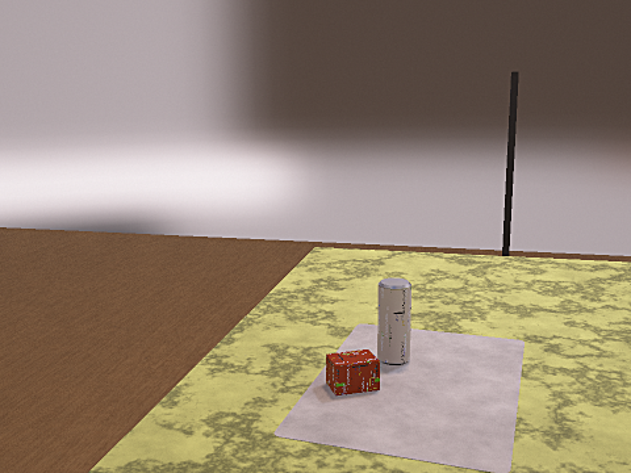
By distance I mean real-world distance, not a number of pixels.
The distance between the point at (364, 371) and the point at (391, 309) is 12.4 cm.
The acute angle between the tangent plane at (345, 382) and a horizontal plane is 90 degrees.
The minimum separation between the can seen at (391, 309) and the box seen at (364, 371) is 5.8 cm.
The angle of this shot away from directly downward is 77 degrees.
